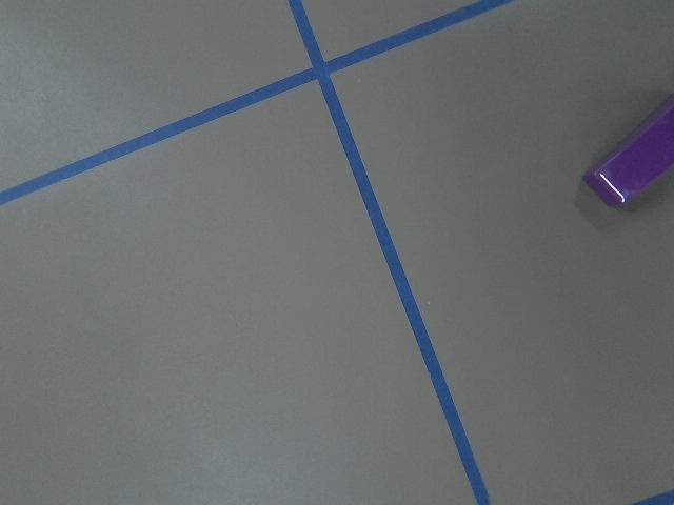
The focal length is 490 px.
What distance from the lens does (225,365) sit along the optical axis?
1.279 ft

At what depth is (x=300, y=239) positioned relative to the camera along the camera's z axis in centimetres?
38.8

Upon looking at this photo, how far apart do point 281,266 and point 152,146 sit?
144 millimetres

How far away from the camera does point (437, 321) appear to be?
1.245 feet

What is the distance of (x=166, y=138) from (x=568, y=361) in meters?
0.360

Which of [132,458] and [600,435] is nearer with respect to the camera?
[600,435]

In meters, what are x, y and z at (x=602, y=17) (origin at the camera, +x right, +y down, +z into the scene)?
(0.205, -0.184, 0.376)

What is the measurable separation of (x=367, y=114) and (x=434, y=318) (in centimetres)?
16.9

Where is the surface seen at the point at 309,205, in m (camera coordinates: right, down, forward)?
(-0.023, -0.039, 0.388)

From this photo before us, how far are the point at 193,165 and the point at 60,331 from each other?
0.571 ft

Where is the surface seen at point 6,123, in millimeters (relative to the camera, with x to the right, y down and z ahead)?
(-276, -110, 406)

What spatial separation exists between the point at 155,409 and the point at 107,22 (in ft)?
1.047

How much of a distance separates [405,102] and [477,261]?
0.136 meters

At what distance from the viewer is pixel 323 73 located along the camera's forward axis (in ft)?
1.276

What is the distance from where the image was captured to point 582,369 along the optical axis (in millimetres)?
371

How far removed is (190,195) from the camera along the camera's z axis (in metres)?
0.395

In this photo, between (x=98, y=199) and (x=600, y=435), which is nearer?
(x=600, y=435)

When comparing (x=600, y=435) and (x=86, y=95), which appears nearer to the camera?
(x=600, y=435)

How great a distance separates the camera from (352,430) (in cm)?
38.2

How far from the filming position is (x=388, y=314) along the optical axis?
38.2cm

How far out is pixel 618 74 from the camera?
375 mm
